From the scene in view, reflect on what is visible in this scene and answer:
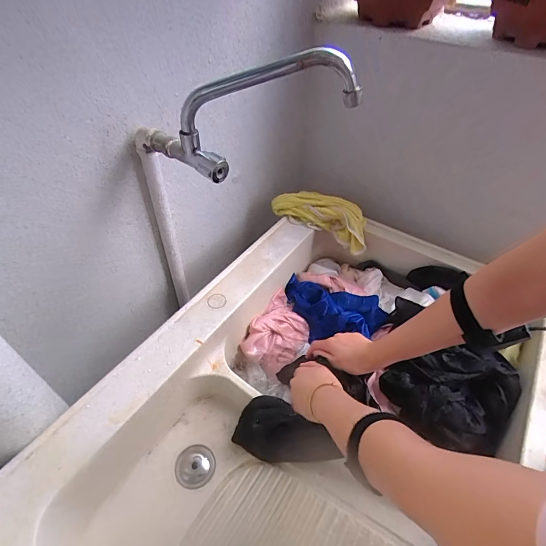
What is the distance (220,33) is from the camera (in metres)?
0.562

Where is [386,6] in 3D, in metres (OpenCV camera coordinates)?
(0.213, -0.503, 0.649)

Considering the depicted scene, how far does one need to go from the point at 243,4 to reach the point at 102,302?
56.4 centimetres

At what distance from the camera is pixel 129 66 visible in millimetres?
469

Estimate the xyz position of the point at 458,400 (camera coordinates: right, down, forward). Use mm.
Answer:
(295, 204, 549)

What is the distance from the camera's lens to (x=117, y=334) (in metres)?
0.684

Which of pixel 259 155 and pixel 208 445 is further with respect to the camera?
pixel 259 155

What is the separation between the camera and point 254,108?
69.8 centimetres

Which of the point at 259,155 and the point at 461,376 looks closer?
the point at 461,376

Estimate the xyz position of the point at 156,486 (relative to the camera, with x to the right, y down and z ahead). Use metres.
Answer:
(-0.182, 0.333, 0.537)

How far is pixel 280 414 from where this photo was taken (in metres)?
0.532

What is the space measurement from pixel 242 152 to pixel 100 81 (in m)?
0.337

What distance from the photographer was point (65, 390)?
650 millimetres

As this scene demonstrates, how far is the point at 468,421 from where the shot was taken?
531 mm

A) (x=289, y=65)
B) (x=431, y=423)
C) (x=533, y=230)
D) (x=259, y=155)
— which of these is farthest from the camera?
(x=259, y=155)

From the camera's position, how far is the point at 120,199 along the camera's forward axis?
56.1 cm

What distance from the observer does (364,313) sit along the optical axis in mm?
707

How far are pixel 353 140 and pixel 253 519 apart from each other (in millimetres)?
814

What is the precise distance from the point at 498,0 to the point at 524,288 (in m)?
0.537

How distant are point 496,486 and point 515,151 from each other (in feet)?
1.991

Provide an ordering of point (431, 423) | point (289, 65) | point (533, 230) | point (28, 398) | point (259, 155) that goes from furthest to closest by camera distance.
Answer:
point (259, 155)
point (533, 230)
point (431, 423)
point (28, 398)
point (289, 65)

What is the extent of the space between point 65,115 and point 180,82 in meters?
0.200

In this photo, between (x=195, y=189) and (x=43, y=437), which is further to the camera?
(x=195, y=189)
